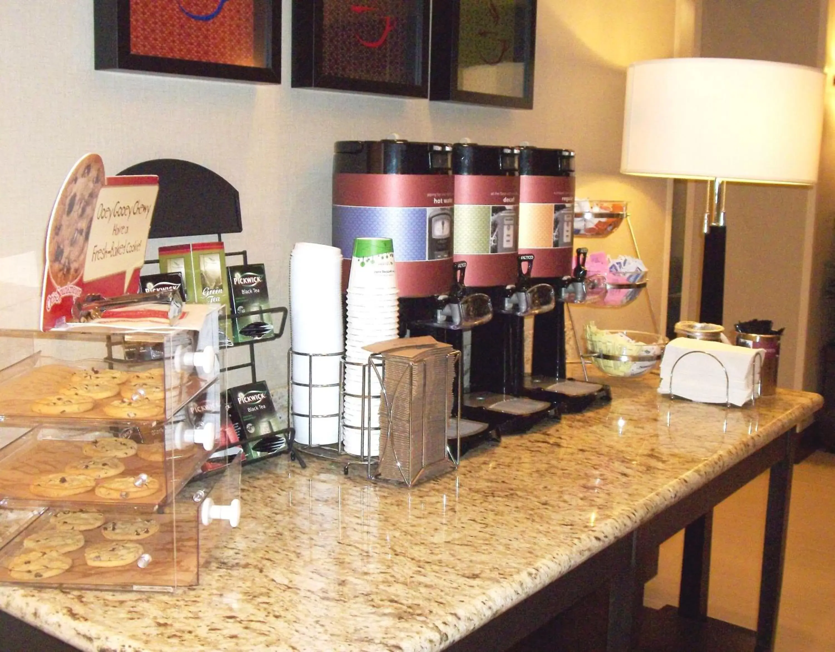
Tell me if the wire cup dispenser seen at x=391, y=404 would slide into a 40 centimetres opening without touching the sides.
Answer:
Yes
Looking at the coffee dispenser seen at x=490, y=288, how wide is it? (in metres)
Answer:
About 0.221 metres
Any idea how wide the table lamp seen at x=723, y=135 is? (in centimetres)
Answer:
About 46.5 centimetres
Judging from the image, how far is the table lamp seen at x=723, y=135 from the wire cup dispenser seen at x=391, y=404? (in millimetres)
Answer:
About 1271 millimetres
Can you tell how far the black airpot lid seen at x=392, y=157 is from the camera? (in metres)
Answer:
About 2.534 metres
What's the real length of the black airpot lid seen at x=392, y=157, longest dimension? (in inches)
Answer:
About 8.4 inches
